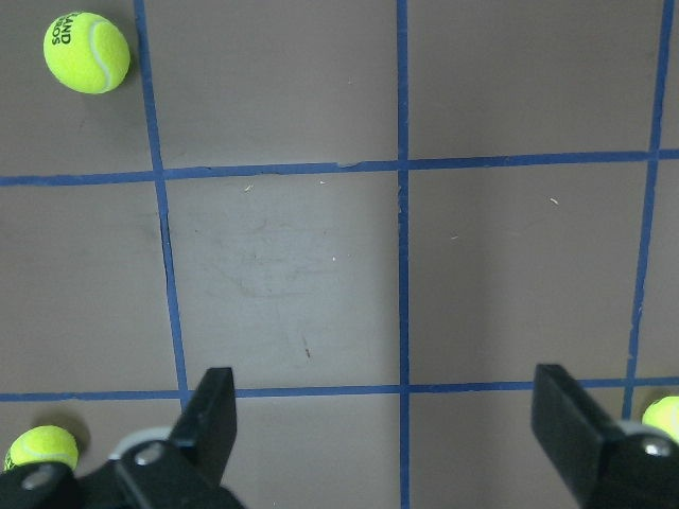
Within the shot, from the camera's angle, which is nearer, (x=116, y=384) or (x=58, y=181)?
(x=58, y=181)

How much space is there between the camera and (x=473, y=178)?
0.482 metres

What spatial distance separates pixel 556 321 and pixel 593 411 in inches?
17.00

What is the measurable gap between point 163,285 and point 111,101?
0.186 m

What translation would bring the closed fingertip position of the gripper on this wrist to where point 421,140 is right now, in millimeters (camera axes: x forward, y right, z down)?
(315, 59, -146)

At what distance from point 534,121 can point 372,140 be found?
15.3 cm

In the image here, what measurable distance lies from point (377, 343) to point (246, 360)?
140mm

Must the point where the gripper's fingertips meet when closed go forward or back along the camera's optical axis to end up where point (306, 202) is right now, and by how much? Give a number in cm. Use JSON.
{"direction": "forward", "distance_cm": 33.0}

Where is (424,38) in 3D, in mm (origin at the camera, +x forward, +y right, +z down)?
(454, 70, -196)

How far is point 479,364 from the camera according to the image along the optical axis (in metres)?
0.525

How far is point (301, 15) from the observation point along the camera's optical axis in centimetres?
45.1

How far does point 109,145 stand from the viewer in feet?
1.574

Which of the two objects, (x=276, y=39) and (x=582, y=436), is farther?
(x=276, y=39)

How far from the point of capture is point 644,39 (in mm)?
451

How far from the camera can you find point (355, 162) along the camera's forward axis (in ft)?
1.574

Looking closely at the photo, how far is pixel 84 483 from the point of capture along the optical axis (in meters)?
0.099

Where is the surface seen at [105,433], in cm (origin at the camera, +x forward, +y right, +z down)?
(55.1, -27.0, 20.1)

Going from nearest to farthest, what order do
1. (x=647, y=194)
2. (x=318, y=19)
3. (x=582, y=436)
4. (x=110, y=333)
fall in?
(x=582, y=436) → (x=318, y=19) → (x=647, y=194) → (x=110, y=333)

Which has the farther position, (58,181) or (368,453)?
(368,453)

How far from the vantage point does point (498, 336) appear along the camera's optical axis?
0.518 m

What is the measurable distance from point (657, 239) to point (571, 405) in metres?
0.455

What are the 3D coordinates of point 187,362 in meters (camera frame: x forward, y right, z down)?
(0.530, -0.172, 0.117)

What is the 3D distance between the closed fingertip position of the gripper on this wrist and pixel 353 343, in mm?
367

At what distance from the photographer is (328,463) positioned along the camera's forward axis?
0.555 metres

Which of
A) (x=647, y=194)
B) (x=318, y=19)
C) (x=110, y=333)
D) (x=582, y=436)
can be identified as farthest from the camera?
(x=110, y=333)

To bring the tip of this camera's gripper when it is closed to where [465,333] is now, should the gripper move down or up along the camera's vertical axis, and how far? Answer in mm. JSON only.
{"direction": "down", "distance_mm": 46}

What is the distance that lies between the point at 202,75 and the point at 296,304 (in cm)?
24.0
